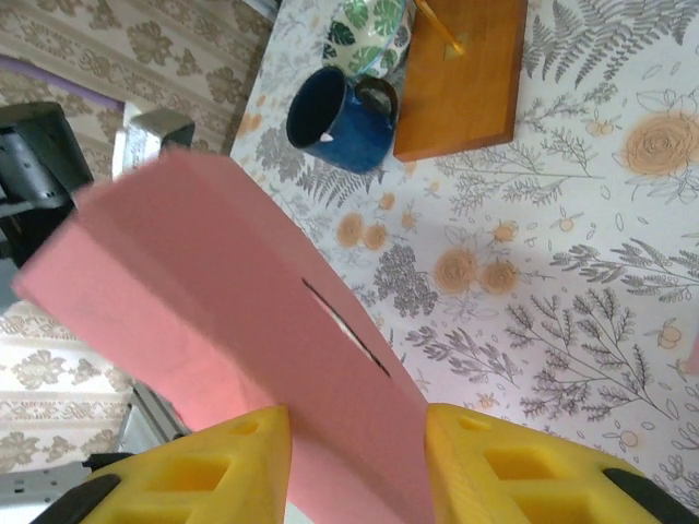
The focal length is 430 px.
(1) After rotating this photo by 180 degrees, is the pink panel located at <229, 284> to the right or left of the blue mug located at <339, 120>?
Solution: right
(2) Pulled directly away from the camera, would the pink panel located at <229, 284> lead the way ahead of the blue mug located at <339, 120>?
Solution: no
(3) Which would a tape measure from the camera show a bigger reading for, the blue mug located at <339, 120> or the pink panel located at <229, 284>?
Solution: the blue mug
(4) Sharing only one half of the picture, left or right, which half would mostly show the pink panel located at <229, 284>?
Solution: left
